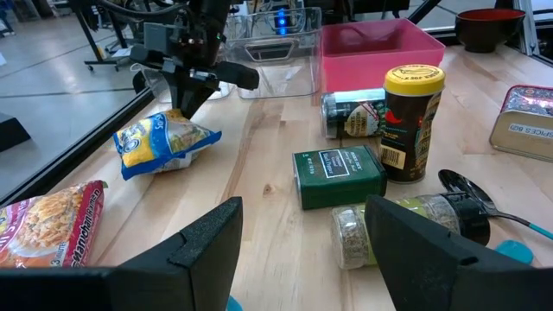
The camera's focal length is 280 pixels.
**Question:** The gripper should point straight at the herb shaker at (452, 210). How far must it move in each in-plane direction?
(A) 112 millimetres left and 46 millimetres up (B) 112 millimetres right and 46 millimetres up (C) 112 millimetres right and 46 millimetres down (D) 112 millimetres left and 46 millimetres down
**Answer:** C

**Question:** How far must the end effector move forward until its tips are level with the packet at (160, 143)?
(A) 928 millimetres (B) 437 millimetres (C) 206 millimetres
**Answer:** C

**Question:** Can you tell me the distance from the gripper's fingers to the green tin at (340, 174)?
(A) 99 millimetres (B) 158 millimetres
**Answer:** B

**Question:** How far do I shift left or right to line up with the patterned tin at (521, 137)?
(A) 243 millimetres right (B) 243 millimetres left
**Answer:** A

**Question:** If I'm looking through this camera, how far away is the patterned tin at (521, 137)?
(A) 177 millimetres (B) 289 millimetres (C) 109 millimetres (D) 67 millimetres
**Answer:** B

**Question:** Please say whether the packet at (160, 143) lies to the right of the robot's hand.
(A) Yes (B) No
**Answer:** B

